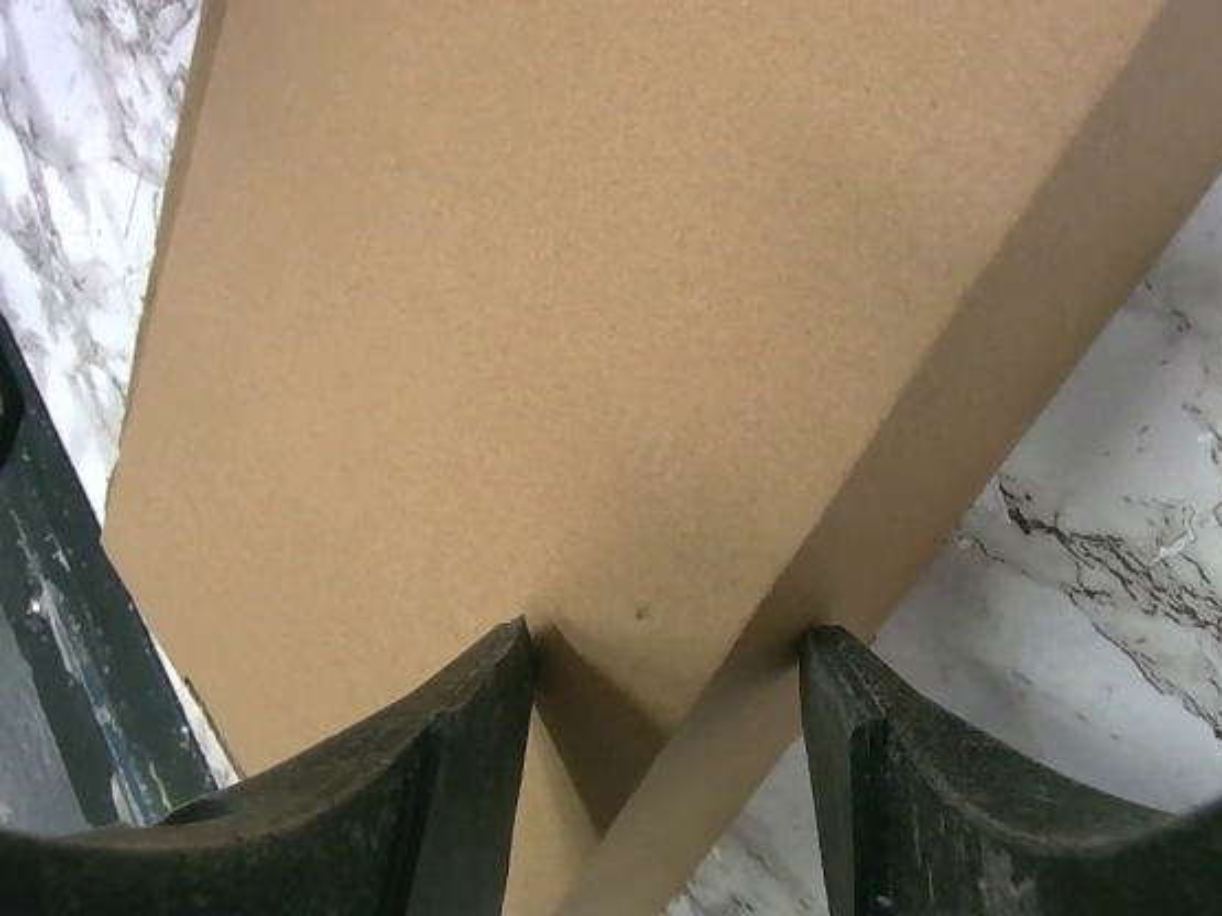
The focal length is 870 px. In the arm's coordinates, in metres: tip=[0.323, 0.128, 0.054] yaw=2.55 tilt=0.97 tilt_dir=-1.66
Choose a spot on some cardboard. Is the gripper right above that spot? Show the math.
Cardboard: at (633, 324)
Spot straight below the gripper: (669, 638)
Error right in the image ≈ 0.005 m (measured in the arm's xy plane; from this camera angle, the point appears left of the landing spot)
Error up in the image ≈ 0.052 m
Image right, in the arm's axes = (cos(yaw), sin(yaw)) = (cos(2.55), sin(2.55)) = (-0.830, 0.558)
Image up, in the arm's axes = (-sin(yaw), cos(yaw)) = (-0.558, -0.830)
Move = error right * image right + error up * image up = 0.005 * (-0.830, 0.558) + 0.052 * (-0.558, -0.830) = (-0.033, -0.040) m
Goal = tip + move = (0.323, 0.128) + (-0.033, -0.040) = (0.290, 0.088) m
Distance to move = sqrt((-0.033)^2 + (-0.040)^2) = 0.052 m
Lined up (within 0.02 m)? 0.052 >= 0.02, so no
